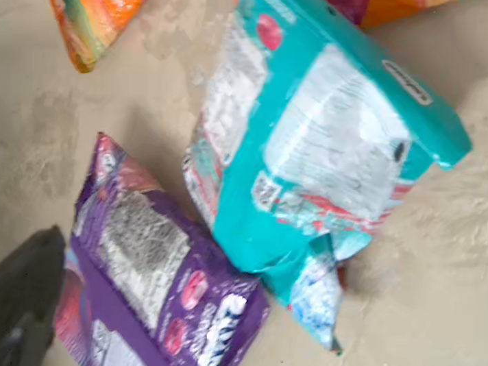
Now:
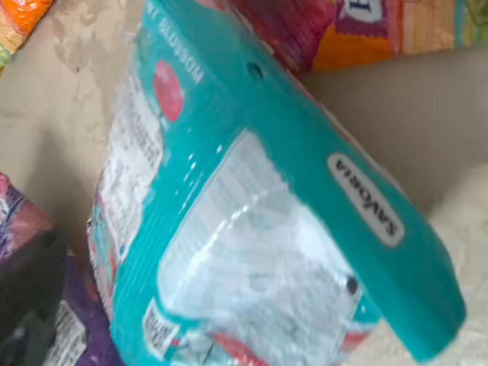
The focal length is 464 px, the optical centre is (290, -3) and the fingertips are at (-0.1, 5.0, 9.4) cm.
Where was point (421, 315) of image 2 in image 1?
[445, 141]
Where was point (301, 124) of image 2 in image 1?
[364, 41]
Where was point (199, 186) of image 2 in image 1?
[296, 87]
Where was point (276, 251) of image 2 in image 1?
[346, 132]
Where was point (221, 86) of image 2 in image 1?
[310, 20]
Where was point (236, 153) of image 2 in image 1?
[322, 60]
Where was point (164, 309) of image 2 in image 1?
[271, 174]
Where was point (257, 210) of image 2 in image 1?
[337, 95]
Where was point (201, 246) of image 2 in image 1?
[299, 124]
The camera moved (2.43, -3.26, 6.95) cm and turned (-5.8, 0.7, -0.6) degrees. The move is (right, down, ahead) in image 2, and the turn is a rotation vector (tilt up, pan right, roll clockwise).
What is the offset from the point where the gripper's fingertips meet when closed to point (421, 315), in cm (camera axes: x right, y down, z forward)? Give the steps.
Same point in image 1: (445, 141)
Lens distortion: small
Corrected for the turn = (445, 141) rotated by (5.8, -0.7, 0.6) degrees = (434, 92)
Parallax in y = 92 − 315 = -223 px
Pixels from centre = 92 − (-3) = 95 px
Depth = (focal length × move down − pixels from centre × move ahead) / parallax = (464 × (-3.26) − 95 × 6.95) / (-223) = (-1512.64 − 660.25) / (-223) = -2172.89 / (-223) = 9.7 cm
Right of the camera ≈ 2.8 cm
Down from the camera ≈ 6.3 cm
From the fingertips = (right, down, depth) − fingertips = (2.8, 6.3, 9.7) − (-0.1, 5.0, 9.4) = (2.9, 1.3, 0.3) cm
Between the fingers? maybe
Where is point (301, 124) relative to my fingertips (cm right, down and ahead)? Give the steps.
Same point in image 1: (364, 41)
Lens distortion: small
Corrected for the turn = (364, 41) rotated by (5.8, -0.7, 0.6) degrees = (358, -5)
Parallax in y = -5 − 124 = -129 px
Pixels from centre = -5 − (-3) = -2 px
Depth = (focal length × move down − pixels from centre × move ahead) / parallax = (464 × (-3.26) − (-2) × 6.95) / (-129) = (-1512.64 − (-13.9)) / (-129) = -1498.74 / (-129) = 11.6 cm
Right of the camera ≈ 0.3 cm
Down from the camera ≈ 3.0 cm
From the fingertips = (right, down, depth) − fingertips = (0.3, 3.0, 11.6) − (-0.1, 5.0, 9.4) = (0.4, -2.0, 2.2) cm
Between the fingers? no
